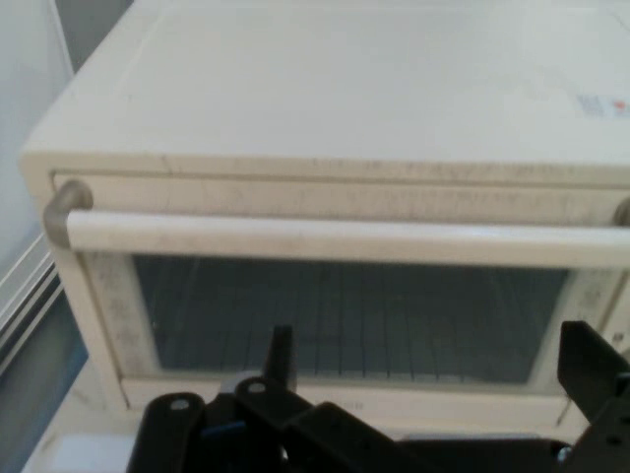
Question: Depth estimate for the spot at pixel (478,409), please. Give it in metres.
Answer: It's roughly 0.509 m from the lens.

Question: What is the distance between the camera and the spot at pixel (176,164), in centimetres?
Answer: Close to 39.9 cm.

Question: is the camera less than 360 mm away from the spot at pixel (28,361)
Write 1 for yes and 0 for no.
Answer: 0

